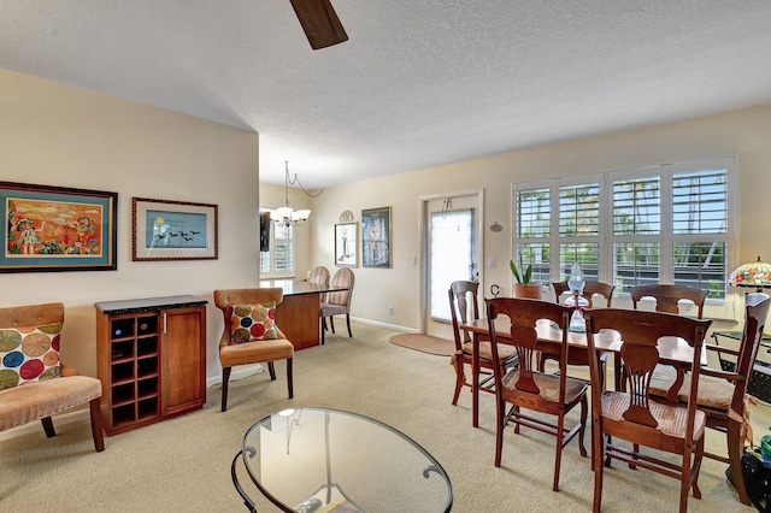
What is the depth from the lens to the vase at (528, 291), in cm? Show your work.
Edges: (514, 291), (541, 291)
True size parallel to the image plane ~ 28.8 cm
Apparent size = 541 - 514 = 27 px
Focal length ~ 350 px
Distance from the camera = focal length * true size / apparent size = 350 * 28.8 / 27 = 373.3 cm
